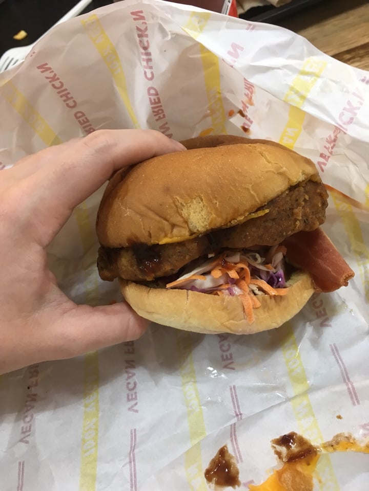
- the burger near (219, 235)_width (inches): 4.3
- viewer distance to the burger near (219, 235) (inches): 11.1
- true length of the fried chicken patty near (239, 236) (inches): 4.3
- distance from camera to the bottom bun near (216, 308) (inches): 11.0
